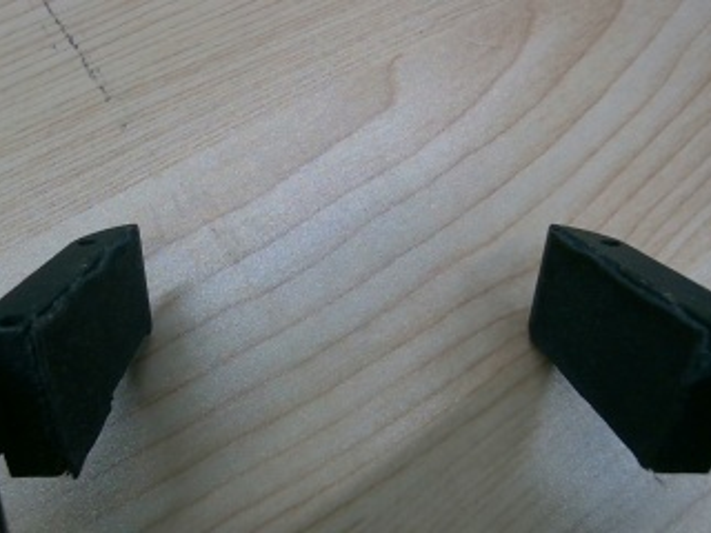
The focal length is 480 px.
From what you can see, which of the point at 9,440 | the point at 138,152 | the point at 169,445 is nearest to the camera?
the point at 9,440

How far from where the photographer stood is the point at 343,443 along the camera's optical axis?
99mm

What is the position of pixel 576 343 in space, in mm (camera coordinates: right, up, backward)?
(39, -14, -89)

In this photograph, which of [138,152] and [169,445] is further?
[138,152]

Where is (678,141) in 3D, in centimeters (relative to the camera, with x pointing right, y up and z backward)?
(8.6, 3.3, -13.6)

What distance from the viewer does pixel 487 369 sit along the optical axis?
108 mm

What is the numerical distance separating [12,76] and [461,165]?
12.4 cm

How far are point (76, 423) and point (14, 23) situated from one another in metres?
0.128

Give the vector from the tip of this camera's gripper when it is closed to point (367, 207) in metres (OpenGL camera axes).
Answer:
(0.009, 0.010, -0.012)

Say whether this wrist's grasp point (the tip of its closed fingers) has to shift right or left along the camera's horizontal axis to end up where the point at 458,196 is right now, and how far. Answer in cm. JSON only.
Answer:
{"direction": "right", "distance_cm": 3.1}

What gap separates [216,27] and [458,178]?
82 millimetres

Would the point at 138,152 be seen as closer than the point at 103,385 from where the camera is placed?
No

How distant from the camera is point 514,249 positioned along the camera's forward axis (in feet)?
0.392

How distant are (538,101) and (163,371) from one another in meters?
0.119

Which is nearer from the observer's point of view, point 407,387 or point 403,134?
point 407,387

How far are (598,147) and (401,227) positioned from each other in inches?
2.32

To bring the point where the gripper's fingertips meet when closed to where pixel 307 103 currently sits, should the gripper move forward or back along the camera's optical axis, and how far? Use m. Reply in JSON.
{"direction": "forward", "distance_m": 0.021}

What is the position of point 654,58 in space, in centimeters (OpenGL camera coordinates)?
(8.4, 5.9, -14.5)

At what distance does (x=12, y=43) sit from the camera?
12.8cm

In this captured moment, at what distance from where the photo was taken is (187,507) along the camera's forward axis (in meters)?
0.092

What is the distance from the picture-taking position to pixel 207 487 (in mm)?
93

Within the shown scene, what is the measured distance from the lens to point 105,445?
9.4 centimetres

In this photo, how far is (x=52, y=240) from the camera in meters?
0.108

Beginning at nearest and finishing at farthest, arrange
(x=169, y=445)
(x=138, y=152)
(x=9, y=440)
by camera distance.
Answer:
(x=9, y=440) → (x=169, y=445) → (x=138, y=152)

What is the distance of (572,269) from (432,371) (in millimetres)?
36

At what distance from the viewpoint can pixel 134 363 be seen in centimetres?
10.1

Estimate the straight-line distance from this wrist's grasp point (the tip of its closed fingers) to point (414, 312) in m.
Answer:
0.024
